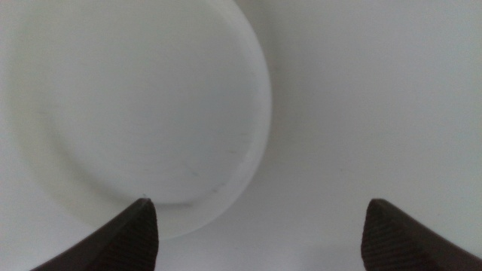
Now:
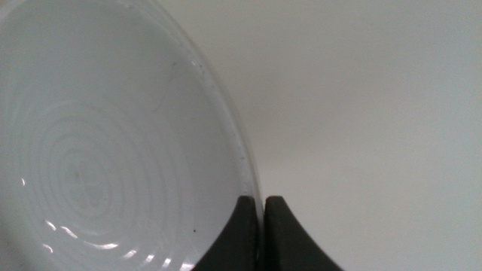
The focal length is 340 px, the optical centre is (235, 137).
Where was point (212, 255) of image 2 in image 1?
on the gripper
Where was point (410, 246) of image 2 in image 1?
out of view
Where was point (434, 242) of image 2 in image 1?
out of view
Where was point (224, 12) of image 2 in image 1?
out of view
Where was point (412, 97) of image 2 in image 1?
out of view
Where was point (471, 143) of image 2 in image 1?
out of view
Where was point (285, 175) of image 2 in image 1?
out of view
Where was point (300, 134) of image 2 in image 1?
out of view
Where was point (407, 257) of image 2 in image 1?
out of view
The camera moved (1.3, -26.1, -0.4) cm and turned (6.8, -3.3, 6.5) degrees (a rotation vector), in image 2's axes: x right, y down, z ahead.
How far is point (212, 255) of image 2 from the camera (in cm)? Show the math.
Same point in image 1: it moves with the camera, so can't triangulate
Depth by eye ≈ 8.0 cm
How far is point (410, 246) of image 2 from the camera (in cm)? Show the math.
Same point in image 1: out of view, so can't triangulate
Depth by eye ≈ 19.3 cm
